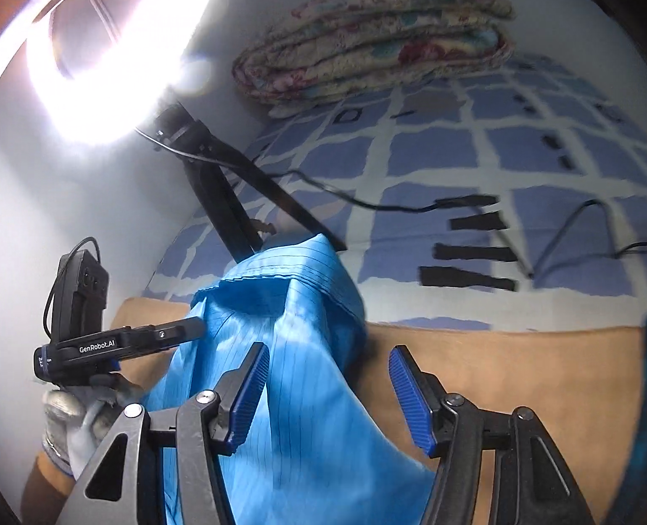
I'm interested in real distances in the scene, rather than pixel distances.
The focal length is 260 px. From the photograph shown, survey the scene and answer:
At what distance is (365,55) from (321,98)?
0.520 feet

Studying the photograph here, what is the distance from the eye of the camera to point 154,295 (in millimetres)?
401

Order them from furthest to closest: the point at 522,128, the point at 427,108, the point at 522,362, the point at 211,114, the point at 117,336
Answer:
1. the point at 211,114
2. the point at 427,108
3. the point at 522,128
4. the point at 117,336
5. the point at 522,362

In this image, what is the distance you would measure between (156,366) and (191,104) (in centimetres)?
59.8

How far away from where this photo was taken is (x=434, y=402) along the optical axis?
71 mm

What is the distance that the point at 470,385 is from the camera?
0.107 meters

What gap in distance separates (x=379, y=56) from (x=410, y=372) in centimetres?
61.8

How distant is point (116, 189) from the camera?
38.0 cm

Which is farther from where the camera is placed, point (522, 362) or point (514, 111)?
point (514, 111)

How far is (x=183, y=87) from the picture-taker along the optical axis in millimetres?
468

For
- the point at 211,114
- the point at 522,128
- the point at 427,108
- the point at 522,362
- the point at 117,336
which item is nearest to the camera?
the point at 522,362

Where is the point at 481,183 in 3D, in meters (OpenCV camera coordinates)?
(0.158, -0.082, 0.216)

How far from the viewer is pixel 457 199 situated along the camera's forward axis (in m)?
0.220

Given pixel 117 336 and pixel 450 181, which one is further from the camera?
pixel 450 181

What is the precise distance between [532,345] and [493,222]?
4.90 inches

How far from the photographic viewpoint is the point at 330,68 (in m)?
0.494

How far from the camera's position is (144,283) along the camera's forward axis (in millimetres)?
443

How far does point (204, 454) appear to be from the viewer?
0.154 feet

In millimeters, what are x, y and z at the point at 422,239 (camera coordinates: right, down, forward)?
(86, -21, 214)

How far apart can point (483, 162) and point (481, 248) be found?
4.66 inches

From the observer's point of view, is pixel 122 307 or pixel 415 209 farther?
pixel 122 307

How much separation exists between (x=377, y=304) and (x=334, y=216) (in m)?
0.123

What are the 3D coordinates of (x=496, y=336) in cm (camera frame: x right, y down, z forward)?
(9.4, 3.9, 11.2)
